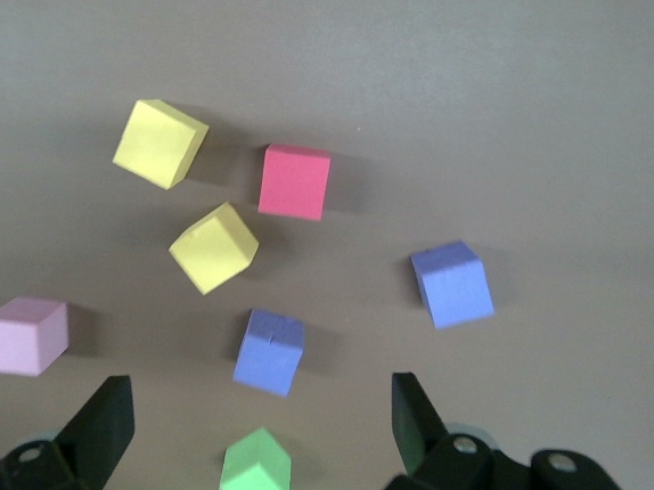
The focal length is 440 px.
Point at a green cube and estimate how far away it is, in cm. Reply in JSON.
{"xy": [256, 462], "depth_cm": 50.8}
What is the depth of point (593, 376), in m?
0.507
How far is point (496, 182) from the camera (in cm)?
45.5
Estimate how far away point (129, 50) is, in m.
0.443
